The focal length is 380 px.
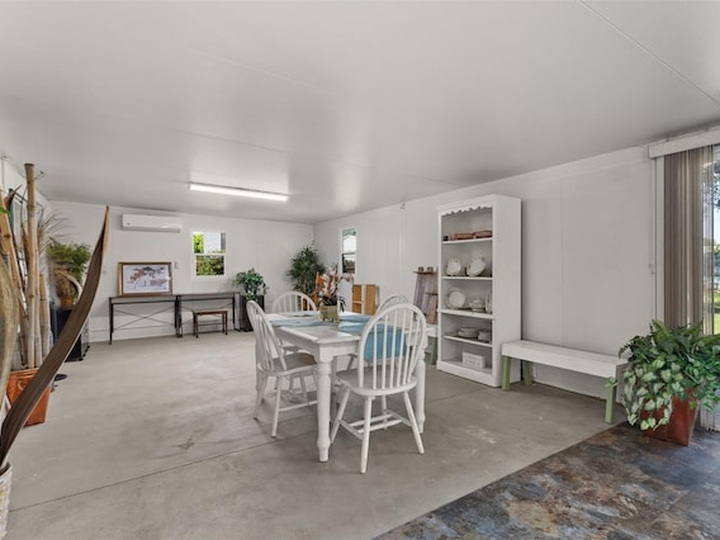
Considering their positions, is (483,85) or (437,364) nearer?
(483,85)

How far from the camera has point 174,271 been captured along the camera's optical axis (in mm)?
7448

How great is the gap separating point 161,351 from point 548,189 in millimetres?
5827

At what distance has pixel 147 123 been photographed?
2983 millimetres

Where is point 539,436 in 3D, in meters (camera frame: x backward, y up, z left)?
(-2.77, -1.25, -1.35)

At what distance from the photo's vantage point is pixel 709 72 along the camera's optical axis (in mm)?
2054

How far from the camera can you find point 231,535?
181 cm

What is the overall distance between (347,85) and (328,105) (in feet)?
1.07

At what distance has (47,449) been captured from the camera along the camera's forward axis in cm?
275

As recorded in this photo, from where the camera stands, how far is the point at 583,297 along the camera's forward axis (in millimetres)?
3689

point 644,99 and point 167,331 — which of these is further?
point 167,331

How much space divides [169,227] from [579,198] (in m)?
6.76

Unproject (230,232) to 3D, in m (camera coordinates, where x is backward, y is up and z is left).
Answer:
(-8.00, 0.78, 2.69)

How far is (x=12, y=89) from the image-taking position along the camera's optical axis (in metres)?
2.45

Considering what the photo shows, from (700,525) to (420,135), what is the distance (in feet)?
9.80

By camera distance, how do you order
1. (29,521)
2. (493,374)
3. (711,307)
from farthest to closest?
(493,374)
(711,307)
(29,521)

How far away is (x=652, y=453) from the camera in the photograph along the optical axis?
249 centimetres

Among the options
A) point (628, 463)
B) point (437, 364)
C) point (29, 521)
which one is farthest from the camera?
point (437, 364)

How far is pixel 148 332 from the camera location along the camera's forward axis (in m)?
7.26

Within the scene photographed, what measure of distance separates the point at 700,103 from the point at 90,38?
12.0 feet

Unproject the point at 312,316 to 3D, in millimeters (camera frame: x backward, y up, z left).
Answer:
(-3769, -460, 465)

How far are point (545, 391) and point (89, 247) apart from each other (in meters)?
7.25
